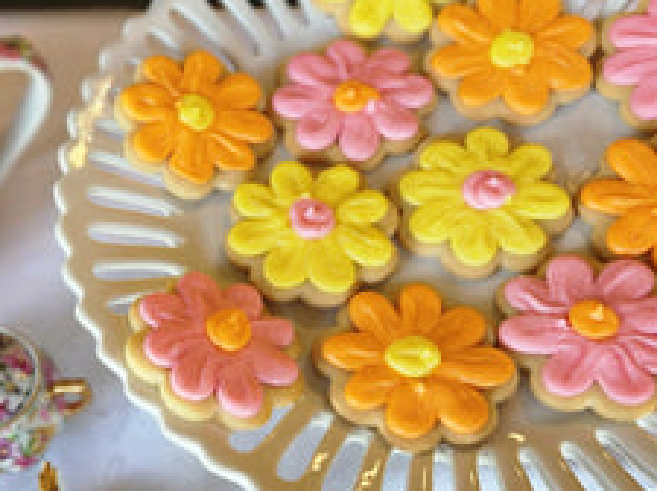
Ignore everything else; how wide is the orange flower cookie near column 416, row 369 (centimeters)?
Answer:
7.4
